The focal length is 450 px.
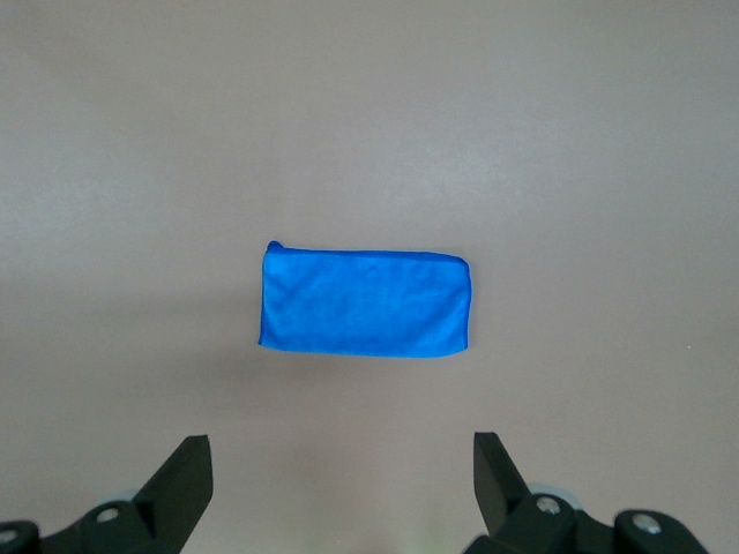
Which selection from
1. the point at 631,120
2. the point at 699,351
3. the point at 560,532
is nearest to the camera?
the point at 560,532

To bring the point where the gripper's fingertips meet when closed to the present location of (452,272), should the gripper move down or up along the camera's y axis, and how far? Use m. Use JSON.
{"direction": "up", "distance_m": 0.068}

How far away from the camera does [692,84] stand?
0.590 m

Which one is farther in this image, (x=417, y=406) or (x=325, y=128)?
(x=417, y=406)

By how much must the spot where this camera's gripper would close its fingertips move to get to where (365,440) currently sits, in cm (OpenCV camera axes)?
(0.0, 18.4, 50.9)

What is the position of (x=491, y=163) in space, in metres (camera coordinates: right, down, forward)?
(0.163, -0.159, 0.612)

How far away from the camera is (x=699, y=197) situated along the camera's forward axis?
61.0 centimetres

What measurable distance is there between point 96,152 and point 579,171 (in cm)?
67.5

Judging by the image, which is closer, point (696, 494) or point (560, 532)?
point (560, 532)

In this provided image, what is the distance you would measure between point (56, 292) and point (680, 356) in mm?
918

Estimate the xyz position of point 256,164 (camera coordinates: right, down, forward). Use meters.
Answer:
(-0.161, -0.160, 0.622)

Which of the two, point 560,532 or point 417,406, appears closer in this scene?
point 560,532

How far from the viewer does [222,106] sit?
0.613m

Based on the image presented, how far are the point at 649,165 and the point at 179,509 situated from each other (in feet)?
2.244

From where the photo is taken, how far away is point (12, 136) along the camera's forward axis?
626mm

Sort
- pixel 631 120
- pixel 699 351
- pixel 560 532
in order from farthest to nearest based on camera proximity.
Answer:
pixel 699 351 > pixel 631 120 > pixel 560 532

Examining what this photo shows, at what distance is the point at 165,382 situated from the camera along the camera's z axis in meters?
0.668

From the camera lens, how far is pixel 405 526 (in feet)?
2.263

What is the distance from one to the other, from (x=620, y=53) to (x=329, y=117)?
397 mm

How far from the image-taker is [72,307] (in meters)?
0.655

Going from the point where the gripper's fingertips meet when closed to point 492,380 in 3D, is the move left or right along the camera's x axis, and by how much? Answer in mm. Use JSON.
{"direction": "right", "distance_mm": 187}

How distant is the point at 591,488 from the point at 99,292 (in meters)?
0.792

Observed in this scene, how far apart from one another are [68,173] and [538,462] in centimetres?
80.6

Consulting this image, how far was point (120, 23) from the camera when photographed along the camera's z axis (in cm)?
60.2

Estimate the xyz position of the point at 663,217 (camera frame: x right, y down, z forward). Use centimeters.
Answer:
(40.4, -8.5, 61.5)

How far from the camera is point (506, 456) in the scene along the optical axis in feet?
0.460

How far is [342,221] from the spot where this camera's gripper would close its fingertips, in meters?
0.487
